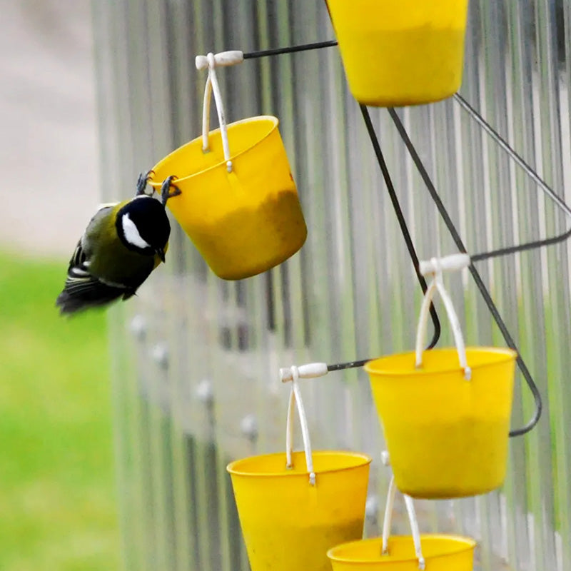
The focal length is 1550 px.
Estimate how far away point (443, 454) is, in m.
0.862
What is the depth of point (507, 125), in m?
1.338
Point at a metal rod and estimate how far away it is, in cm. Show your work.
Pixel: (473, 270)
Endpoints: (393, 110), (539, 419)
Size in pixels = sqrt((539 - 393)**2 + (419 - 110)**2) = 342 px
True size ~ 20.7 cm
Distance from the camera = focal length * true size / size in pixels = 1550 * 20.7 / 342 = 93.8 cm
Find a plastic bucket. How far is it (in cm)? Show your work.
Pixel: (236, 199)
Endpoints: (213, 130), (263, 270)
Size in pixels = sqrt((263 - 213)**2 + (270 - 130)**2) = 149 px
True size ~ 9.5 cm
Distance from the camera = focal length * true size / size in pixels = 1550 * 9.5 / 149 = 98.8 cm
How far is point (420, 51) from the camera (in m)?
0.872
